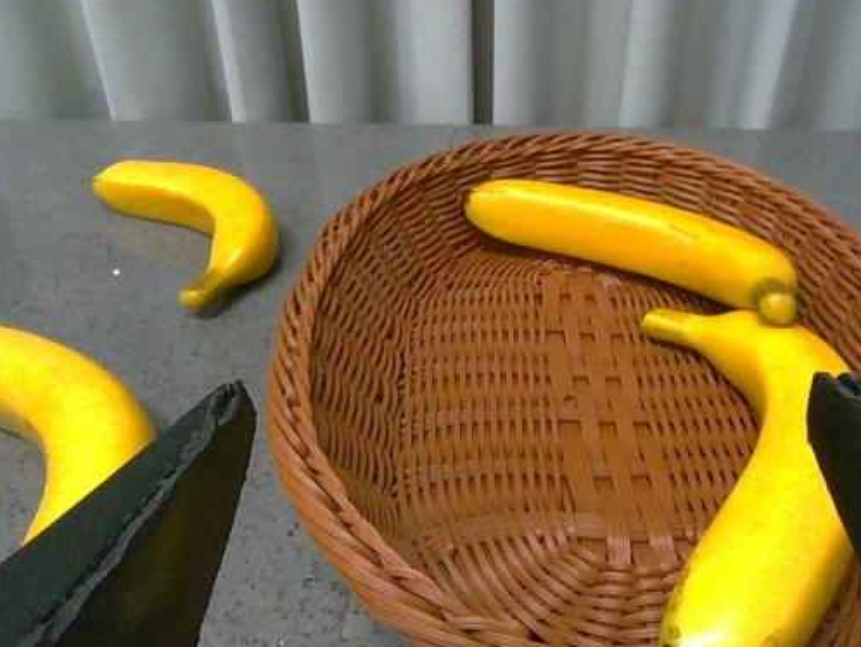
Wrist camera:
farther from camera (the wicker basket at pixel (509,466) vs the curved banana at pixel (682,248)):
The curved banana.
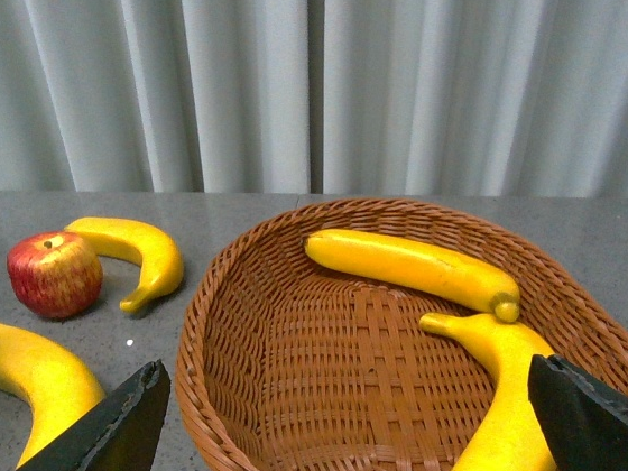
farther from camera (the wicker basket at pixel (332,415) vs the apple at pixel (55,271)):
The apple.
